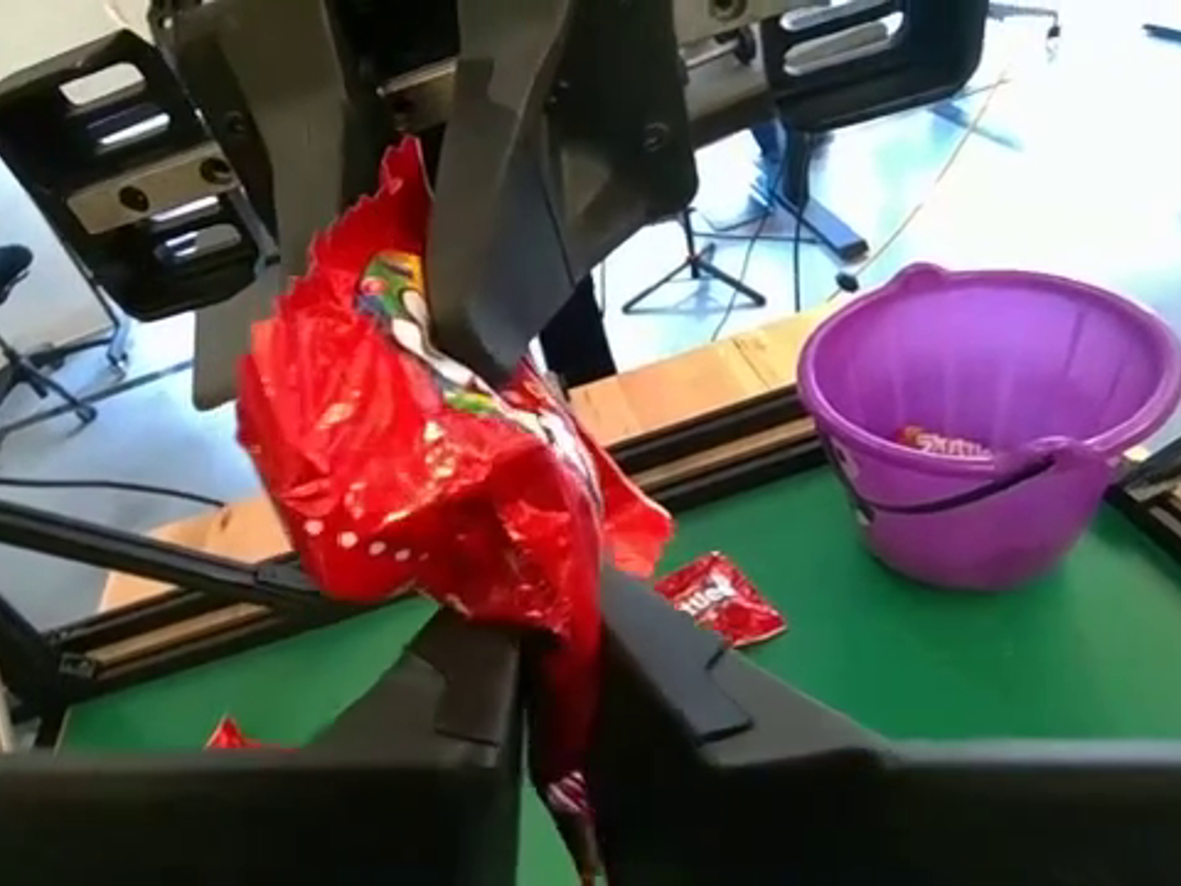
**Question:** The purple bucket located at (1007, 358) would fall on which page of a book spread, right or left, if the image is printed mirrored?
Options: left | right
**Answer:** left

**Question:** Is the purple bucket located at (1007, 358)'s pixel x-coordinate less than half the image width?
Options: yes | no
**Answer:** no

